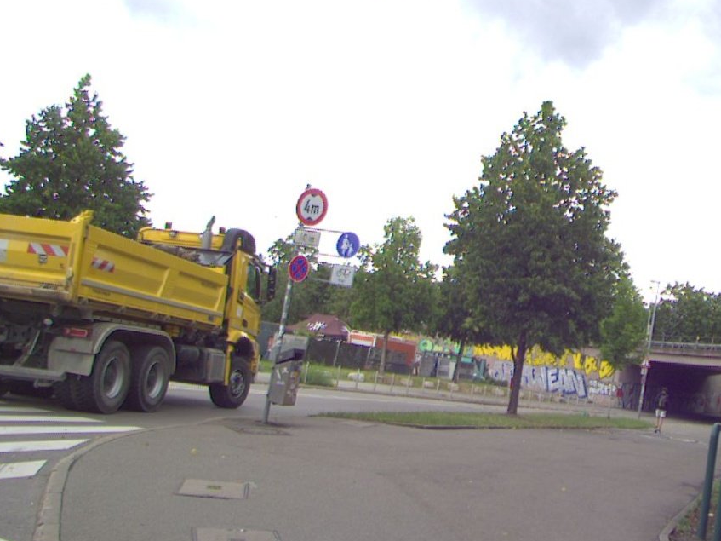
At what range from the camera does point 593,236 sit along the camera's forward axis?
77.6ft

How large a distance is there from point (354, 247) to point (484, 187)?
11.5 meters

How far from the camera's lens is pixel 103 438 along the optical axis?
10.1 m

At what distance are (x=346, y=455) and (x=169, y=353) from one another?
17.7 ft

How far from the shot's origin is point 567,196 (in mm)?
25039

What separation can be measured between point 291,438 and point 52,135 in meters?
26.8

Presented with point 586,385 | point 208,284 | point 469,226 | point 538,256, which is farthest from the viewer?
point 586,385

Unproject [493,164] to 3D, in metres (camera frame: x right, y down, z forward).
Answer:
(3.95, -3.00, 24.80)

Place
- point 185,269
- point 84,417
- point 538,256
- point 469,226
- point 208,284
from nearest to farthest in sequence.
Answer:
1. point 84,417
2. point 185,269
3. point 208,284
4. point 538,256
5. point 469,226

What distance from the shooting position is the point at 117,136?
119 ft

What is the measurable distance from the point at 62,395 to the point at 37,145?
25072 mm

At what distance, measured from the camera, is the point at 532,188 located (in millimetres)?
24106

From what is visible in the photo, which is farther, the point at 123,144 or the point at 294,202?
the point at 123,144

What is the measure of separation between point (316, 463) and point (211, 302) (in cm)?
724

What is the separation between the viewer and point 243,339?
59.3 feet

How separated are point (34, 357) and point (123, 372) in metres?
1.24

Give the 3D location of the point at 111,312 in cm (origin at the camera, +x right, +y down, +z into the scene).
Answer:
(-358, 62, 1307)

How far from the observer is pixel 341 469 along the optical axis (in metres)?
9.13

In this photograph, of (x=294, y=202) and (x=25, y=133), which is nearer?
(x=294, y=202)

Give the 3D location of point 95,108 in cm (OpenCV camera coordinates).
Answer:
(-1036, -614, 3667)

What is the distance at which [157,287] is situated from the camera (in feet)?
46.6

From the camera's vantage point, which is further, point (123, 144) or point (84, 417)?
point (123, 144)

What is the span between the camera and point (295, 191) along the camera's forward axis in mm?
13531
